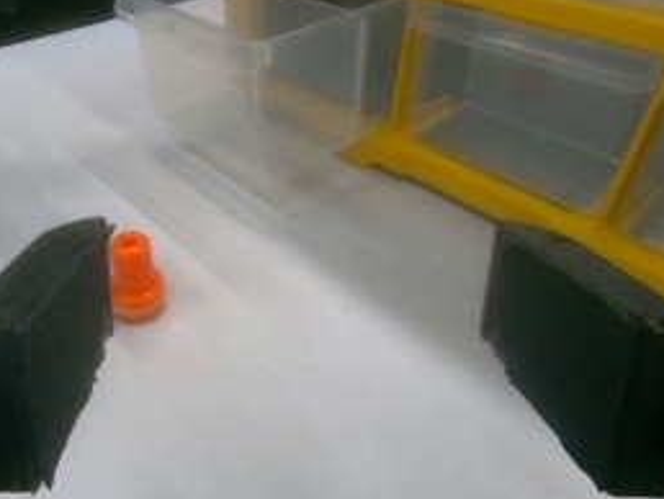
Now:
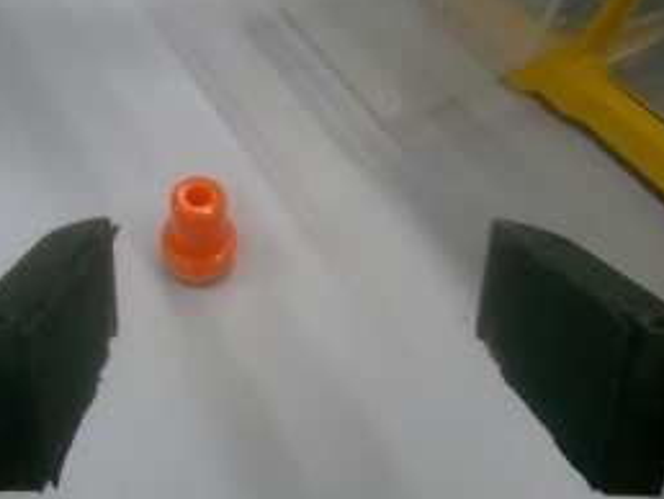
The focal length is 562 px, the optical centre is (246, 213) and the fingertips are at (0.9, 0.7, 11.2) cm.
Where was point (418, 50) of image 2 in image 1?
[269, 141]
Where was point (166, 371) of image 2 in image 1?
[119, 386]
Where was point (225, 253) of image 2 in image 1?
[157, 292]
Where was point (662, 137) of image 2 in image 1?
[468, 174]
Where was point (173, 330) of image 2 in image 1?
[123, 358]
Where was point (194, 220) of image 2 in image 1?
[129, 260]
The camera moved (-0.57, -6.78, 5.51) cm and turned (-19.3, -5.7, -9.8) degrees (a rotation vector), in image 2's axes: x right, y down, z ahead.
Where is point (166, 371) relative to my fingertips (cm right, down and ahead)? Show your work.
In image 1: (119, 386)
Lens distortion: small
Without the rotation = (119, 386) rotated by (19.3, 5.7, 9.8) degrees = (170, 173)
Shift in y = 173 - 371 = -198 px
Pixels from centre = 173 - 213 = -40 px
Depth = (focal length · move down - pixels from centre · move ahead) / shift = (562 · (-6.78) - (-40) · 5.51) / (-198) = (-3810.36 - (-220.4)) / (-198) = -3589.96 / (-198) = 18.1 cm
Right of the camera = (x - centre x) · depth / focal length = (166 - 246) · 18.1 / 562 = -2.6 cm
Down from the camera = (y - centre y) · depth / focal length = (371 - 213) · 18.1 / 562 = 5.1 cm
Offset = (right, down, depth) - fingertips = (-2.6, 5.1, 18.1) - (0.9, 0.7, 11.2) = (-3.5, 4.4, 6.9) cm
Is that point where the fingertips would close? no
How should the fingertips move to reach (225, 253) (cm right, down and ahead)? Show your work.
In image 1: (157, 292)
Lens distortion: small
Without the rotation = (157, 292) rotated by (19.3, 5.7, 9.8) degrees = (217, 90)
Shift in y = 90 - 253 = -163 px
Pixels from centre = 90 - 213 = -123 px
Depth = (focal length · move down - pixels from centre · move ahead) / shift = (562 · (-6.78) - (-123) · 5.51) / (-163) = (-3810.36 - (-677.73)) / (-163) = -3132.63 / (-163) = 19.2 cm
Right of the camera = (x - centre x) · depth / focal length = (225 - 246) · 19.2 / 562 = -0.7 cm
Down from the camera = (y - centre y) · depth / focal length = (253 - 213) · 19.2 / 562 = 1.4 cm
Offset = (right, down, depth) - fingertips = (-0.7, 1.4, 19.2) - (0.9, 0.7, 11.2) = (-1.6, 0.7, 8.0) cm
Is that point where the fingertips would close? no
